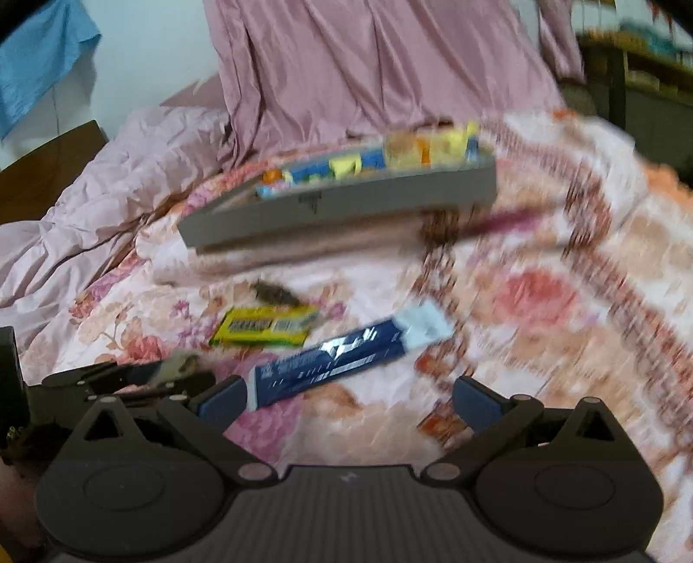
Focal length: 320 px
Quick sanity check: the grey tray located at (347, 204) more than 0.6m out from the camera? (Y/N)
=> N
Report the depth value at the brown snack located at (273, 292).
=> approximately 34.3cm
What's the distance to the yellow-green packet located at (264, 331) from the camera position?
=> approximately 30.5cm
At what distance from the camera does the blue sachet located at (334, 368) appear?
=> approximately 25.4cm
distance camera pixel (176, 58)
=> approximately 103.6cm
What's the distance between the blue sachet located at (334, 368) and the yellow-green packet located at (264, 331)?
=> approximately 9.0cm
